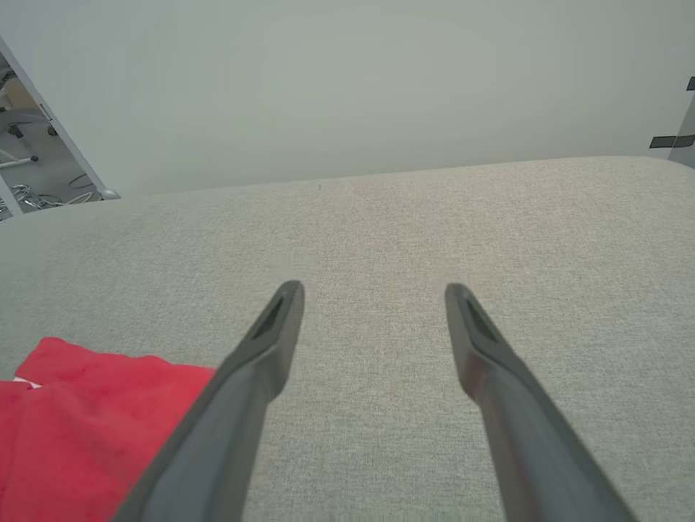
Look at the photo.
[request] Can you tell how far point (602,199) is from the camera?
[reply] 34.5 cm.
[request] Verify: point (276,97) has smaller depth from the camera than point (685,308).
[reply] No.
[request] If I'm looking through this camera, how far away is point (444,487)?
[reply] 19.1 cm.
